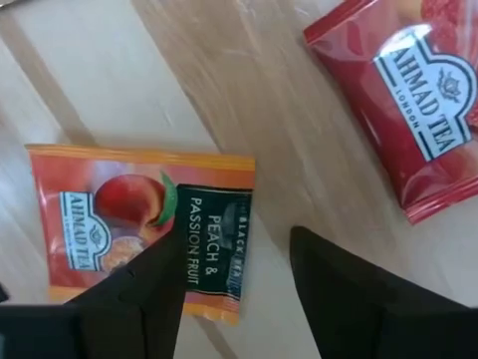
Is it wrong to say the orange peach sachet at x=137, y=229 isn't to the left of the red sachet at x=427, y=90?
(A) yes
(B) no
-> (A)
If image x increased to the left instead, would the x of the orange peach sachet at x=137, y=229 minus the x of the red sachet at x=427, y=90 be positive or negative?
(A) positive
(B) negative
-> (A)
